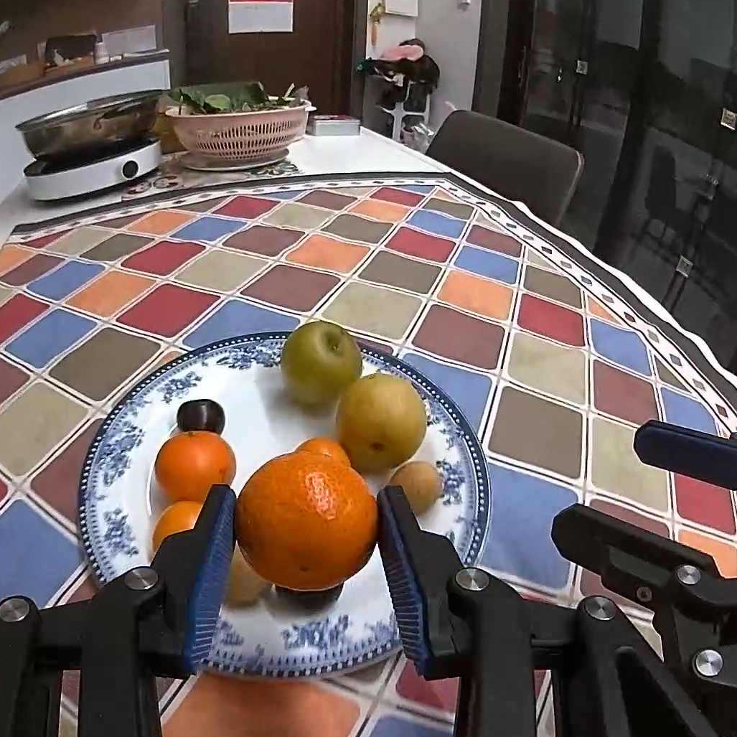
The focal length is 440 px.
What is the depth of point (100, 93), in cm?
132.2
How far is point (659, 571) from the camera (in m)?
0.08
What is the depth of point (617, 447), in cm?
24.6
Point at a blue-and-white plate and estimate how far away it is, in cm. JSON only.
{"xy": [273, 637], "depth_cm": 16.0}
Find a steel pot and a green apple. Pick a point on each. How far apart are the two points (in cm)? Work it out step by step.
Steel pot: at (85, 128), depth ≈ 51.9 cm
Green apple: at (320, 352), depth ≈ 24.2 cm
Gap across the image ≈ 49.7 cm
Depth gap = 51.9 − 24.2 = 27.7 cm
Distance = √(gap across the image² + depth gap²) = √(49.7² + 27.7²) = 56.9 cm
